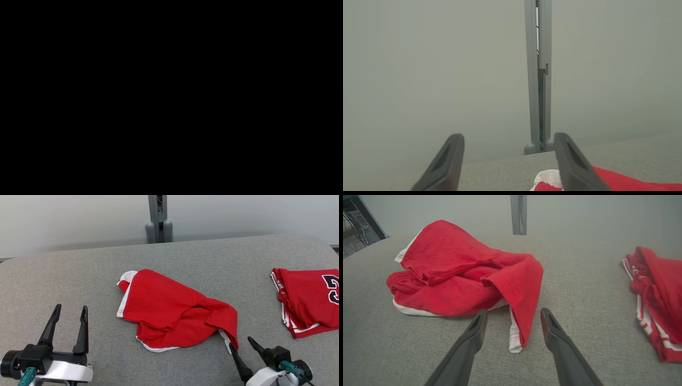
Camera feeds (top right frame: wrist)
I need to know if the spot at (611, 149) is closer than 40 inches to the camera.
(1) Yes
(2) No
(1) Yes
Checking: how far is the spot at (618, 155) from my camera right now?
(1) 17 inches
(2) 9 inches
(1) 17 inches
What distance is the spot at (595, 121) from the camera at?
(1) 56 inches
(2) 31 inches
(2) 31 inches
